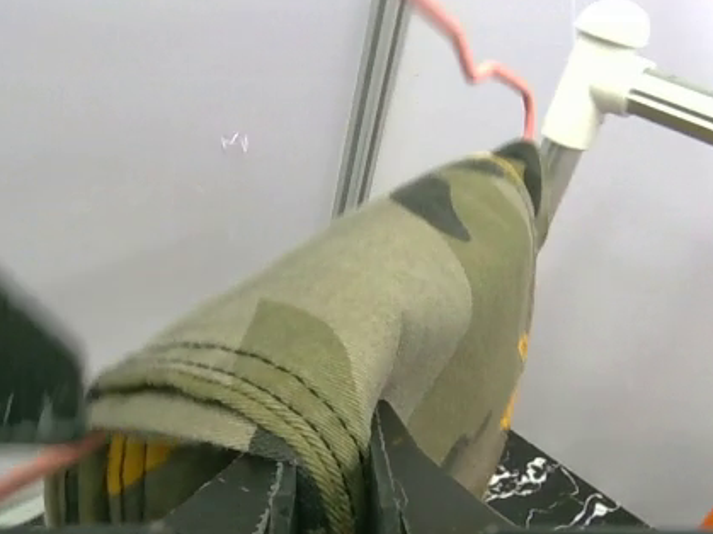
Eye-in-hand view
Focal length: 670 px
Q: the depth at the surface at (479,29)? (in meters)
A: Approximately 0.677 m.
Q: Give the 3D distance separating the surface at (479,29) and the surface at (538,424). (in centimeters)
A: Approximately 43.3 cm.
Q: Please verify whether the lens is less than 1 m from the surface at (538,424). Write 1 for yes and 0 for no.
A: 1
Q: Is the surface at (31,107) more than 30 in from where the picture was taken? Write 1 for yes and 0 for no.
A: 0
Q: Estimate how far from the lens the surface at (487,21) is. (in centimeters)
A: Approximately 66.9 cm.
